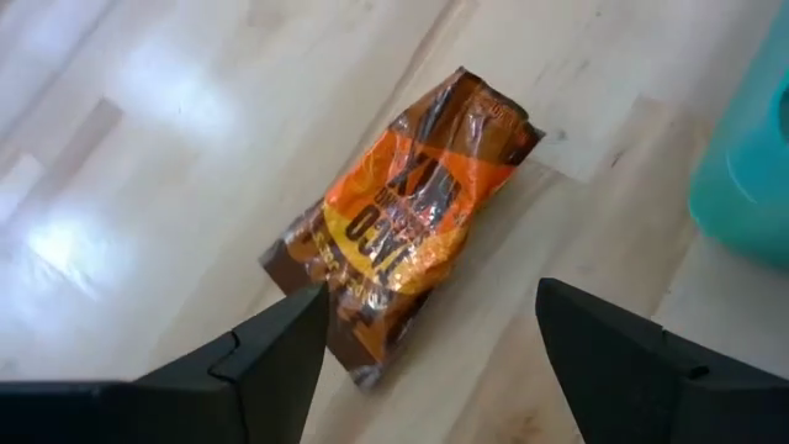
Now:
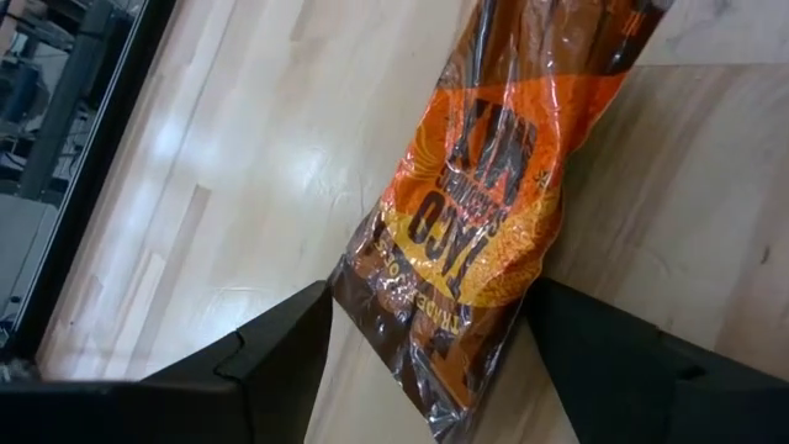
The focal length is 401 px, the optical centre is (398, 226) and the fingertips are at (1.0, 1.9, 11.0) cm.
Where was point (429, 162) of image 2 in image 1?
[372, 183]
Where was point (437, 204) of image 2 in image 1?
[373, 214]
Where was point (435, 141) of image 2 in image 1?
[380, 168]
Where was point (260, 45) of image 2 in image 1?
out of view
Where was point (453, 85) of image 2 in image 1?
[402, 133]
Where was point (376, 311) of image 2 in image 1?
[306, 285]
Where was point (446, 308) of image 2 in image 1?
[374, 291]
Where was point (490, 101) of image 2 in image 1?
[430, 156]
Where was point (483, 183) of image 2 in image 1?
[414, 209]
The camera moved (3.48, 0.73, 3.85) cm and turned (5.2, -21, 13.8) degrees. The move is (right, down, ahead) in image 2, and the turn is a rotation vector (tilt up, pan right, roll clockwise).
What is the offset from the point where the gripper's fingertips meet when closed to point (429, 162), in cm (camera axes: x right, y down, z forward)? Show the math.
Same point in image 1: (372, 183)
Lens distortion: small
Corrected for the turn = (372, 183) rotated by (-5.2, 21, -13.8) degrees = (516, 208)
Disparity in x = 516 - 429 = 87 px
Pixels from centre = 516 - 398 = 118 px
Depth = (focal length · move right - pixels from centre · move ahead) / disparity = (401 · 3.48 - 118 · 3.85) / 87 = (1395.48 - 454.3) / 87 = 941.18 / 87 = 10.8 cm
Right of the camera = (x - centre x) · depth / focal length = (429 - 398) · 10.8 / 401 = 0.8 cm
Down from the camera = (y - centre y) · depth / focal length = (162 - 226) · 10.8 / 401 = -1.7 cm
Offset = (right, down, depth) - fingertips = (0.8, -1.7, 10.8) - (1.0, 1.9, 11.0) = (-0.2, -3.6, -0.2) cm
Between the fingers? no
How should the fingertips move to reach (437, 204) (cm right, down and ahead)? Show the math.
Same point in image 1: (373, 214)
Lens distortion: small
Corrected for the turn = (373, 214) rotated by (-5.2, 21, -13.8) degrees = (525, 239)
Disparity in x = 525 - 437 = 88 px
Pixels from centre = 525 - 398 = 127 px
Depth = (focal length · move right - pixels from centre · move ahead) / disparity = (401 · 3.48 - 127 · 3.85) / 88 = (1395.48 - 488.95) / 88 = 906.53 / 88 = 10.3 cm
Right of the camera = (x - centre x) · depth / focal length = (437 - 398) · 10.3 / 401 = 1.0 cm
Down from the camera = (y - centre y) · depth / focal length = (204 - 226) · 10.3 / 401 = -0.6 cm
Offset = (right, down, depth) - fingertips = (1.0, -0.6, 10.3) - (1.0, 1.9, 11.0) = (0.0, -2.5, -0.7) cm
Between the fingers? no
